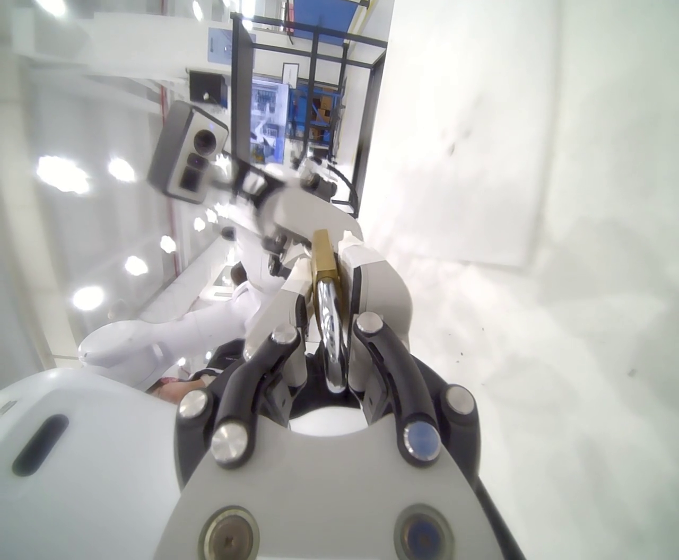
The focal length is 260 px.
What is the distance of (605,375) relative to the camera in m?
0.117

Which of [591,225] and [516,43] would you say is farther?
[516,43]

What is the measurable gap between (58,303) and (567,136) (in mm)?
5541

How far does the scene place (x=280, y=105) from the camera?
11.830ft

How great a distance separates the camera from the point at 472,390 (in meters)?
0.212

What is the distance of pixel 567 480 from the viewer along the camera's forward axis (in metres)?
0.126

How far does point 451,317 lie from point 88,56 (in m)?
5.455

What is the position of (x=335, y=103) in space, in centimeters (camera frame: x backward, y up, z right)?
(-366.6, 243.5, 2.9)

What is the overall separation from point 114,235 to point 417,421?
549.4cm

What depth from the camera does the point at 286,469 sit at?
55mm

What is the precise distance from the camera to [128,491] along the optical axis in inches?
8.86

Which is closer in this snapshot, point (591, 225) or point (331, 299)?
point (331, 299)

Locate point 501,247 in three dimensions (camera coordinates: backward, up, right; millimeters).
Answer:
(-193, 17, 131)

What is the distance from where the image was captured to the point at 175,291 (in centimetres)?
508.3

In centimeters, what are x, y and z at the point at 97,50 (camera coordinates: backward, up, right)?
(-313.6, 304.3, -326.5)

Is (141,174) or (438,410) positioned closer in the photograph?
(438,410)

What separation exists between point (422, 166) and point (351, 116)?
3.814m

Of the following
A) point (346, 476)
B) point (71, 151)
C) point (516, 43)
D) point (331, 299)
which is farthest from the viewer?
point (71, 151)

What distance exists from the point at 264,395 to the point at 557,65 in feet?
0.818

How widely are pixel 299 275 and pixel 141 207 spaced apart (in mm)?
5590

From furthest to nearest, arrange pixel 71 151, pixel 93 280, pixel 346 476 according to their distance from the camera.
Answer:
1. pixel 93 280
2. pixel 71 151
3. pixel 346 476

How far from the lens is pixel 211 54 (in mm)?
3484

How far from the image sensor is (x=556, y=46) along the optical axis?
0.488 ft
